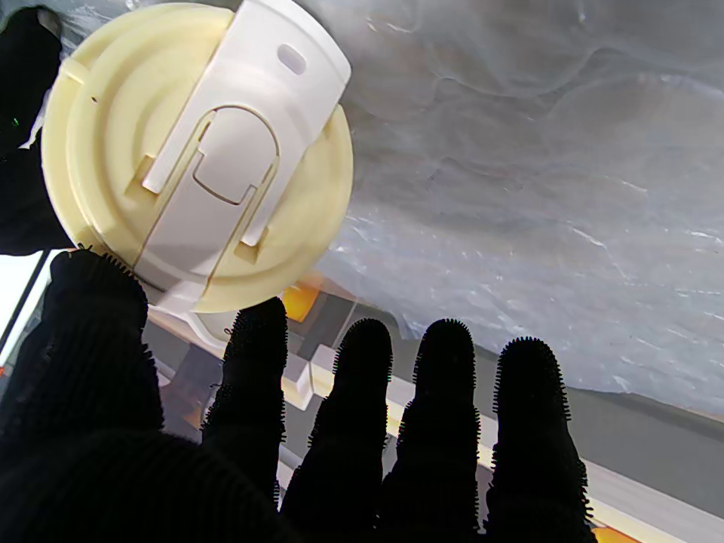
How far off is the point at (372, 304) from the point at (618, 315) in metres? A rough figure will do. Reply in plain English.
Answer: Roughly 0.37 m in a straight line.
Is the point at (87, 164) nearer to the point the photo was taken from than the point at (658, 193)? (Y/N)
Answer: Y.
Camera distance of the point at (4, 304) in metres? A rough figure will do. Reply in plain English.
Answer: Its depth is about 0.96 m.
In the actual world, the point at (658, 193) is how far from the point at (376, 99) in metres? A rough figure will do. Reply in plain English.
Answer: I'd say 0.09 m.
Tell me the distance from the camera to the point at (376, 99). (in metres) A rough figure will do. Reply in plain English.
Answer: Around 0.14 m.
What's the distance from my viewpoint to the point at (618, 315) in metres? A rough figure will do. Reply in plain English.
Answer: Depth: 0.25 m.
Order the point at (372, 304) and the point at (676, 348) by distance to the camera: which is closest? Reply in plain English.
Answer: The point at (676, 348) is closest.
